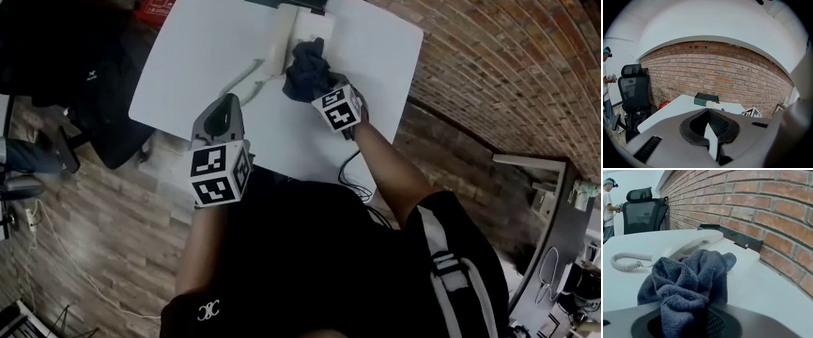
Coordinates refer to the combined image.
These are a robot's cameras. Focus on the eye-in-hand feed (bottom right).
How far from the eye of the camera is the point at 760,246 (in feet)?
1.02

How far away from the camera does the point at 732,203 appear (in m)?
0.39

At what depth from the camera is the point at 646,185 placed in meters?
1.72

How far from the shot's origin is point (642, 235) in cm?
38.8

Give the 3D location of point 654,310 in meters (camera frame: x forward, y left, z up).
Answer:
(0.059, 0.046, -0.053)

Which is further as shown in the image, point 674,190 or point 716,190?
point 674,190

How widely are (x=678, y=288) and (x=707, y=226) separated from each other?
1.231ft

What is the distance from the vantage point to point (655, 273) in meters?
0.08

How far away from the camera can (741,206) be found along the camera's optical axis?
35.6cm

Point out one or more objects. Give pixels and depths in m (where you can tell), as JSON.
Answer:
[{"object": "telephone", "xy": [692, 245], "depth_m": 0.183}, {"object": "cloth", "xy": [687, 280], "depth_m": 0.085}, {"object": "person", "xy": [608, 207]}]

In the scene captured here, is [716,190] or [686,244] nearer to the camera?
[686,244]

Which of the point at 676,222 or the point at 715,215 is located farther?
the point at 676,222

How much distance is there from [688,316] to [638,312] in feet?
0.15

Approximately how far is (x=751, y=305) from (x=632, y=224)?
1.22 meters

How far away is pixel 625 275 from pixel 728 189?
0.54 metres

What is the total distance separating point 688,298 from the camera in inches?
3.01

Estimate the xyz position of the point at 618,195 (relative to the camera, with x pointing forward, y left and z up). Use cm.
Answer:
(129.9, 246.4, 178.2)

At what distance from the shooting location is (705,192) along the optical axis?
51.1 cm
